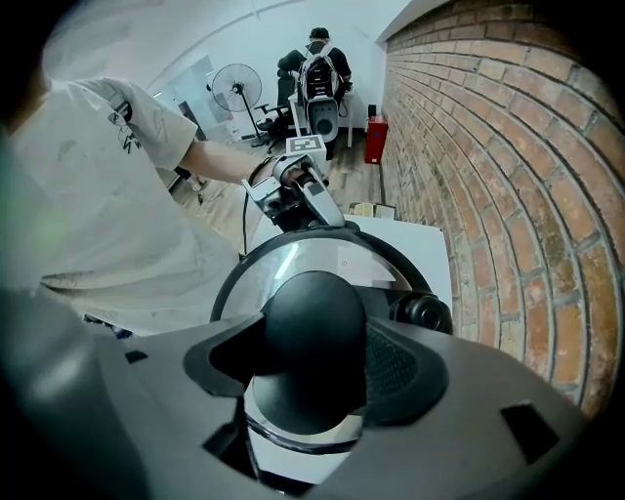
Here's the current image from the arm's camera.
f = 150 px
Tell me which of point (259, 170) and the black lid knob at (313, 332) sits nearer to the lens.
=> The black lid knob at (313, 332)
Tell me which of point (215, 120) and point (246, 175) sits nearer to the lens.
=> Point (246, 175)
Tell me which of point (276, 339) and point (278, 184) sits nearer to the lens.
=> Point (276, 339)
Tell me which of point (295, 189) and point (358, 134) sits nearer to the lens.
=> Point (295, 189)
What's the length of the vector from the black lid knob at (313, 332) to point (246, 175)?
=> Approx. 11.6 inches
